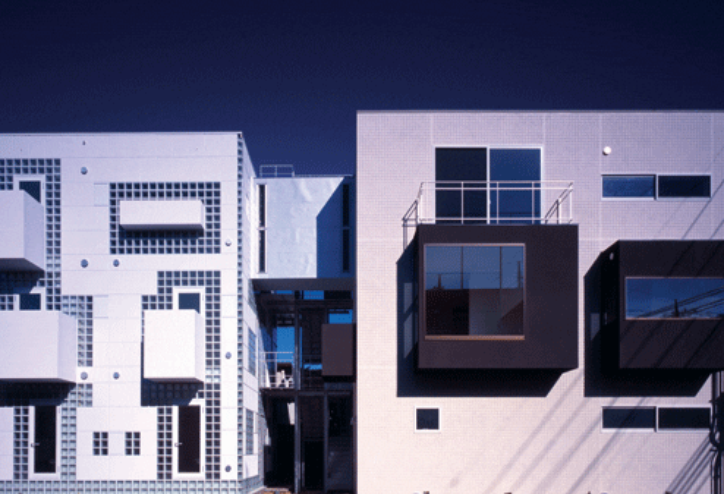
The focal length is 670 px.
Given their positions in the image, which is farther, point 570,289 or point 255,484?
point 255,484

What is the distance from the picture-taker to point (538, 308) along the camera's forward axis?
1600 centimetres

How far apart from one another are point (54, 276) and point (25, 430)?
13.6 ft

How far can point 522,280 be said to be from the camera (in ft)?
52.7

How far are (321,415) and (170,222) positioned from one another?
9112 mm

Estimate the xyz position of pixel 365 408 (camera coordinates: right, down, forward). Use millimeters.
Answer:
(95, 4050, 16773)

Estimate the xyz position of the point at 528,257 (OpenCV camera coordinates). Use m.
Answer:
(4.03, 0.25, 16.14)

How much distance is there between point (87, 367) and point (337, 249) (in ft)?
24.6

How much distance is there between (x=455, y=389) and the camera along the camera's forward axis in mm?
16699

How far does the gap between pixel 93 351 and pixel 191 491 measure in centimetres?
458

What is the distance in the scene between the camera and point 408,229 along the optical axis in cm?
1740

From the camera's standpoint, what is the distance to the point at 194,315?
57.3ft

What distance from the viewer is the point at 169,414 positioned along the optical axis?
17.8 meters

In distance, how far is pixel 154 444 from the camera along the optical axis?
17678 millimetres

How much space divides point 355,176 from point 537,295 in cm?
602

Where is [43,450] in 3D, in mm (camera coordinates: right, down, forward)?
(-8401, 5376, 17793)

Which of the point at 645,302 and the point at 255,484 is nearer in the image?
the point at 645,302

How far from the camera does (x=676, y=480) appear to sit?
16221 millimetres

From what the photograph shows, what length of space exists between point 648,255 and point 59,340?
1496cm

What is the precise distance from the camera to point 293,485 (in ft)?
70.0
